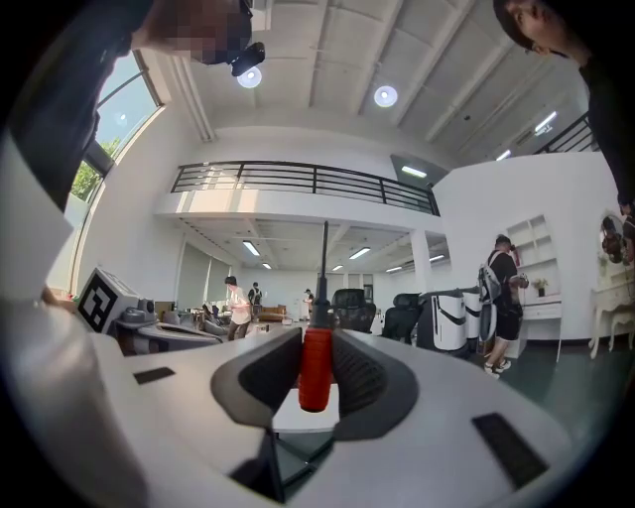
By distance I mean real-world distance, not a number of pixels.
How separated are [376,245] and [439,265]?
292.8 cm

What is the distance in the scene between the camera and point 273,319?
6021mm

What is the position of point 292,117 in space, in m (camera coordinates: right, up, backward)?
(-0.734, 3.595, -3.071)

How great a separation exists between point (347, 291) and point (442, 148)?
652.4cm

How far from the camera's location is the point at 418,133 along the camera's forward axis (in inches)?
146.96

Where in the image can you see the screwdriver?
(316, 367)

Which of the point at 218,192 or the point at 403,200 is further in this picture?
the point at 403,200

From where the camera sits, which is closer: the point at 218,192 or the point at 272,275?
the point at 218,192

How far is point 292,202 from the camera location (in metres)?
2.445

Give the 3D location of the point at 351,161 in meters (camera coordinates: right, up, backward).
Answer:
(0.801, 2.364, -3.385)

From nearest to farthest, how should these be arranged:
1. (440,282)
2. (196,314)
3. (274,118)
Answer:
(274,118)
(196,314)
(440,282)

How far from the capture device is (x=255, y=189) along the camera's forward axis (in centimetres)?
254.5

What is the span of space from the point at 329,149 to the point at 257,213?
8.511 ft

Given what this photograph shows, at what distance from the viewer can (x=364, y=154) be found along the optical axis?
3.545 m

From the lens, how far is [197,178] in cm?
240.7

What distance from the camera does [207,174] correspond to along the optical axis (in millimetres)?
2523

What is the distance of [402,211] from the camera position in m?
2.822

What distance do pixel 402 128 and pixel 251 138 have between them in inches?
184.47
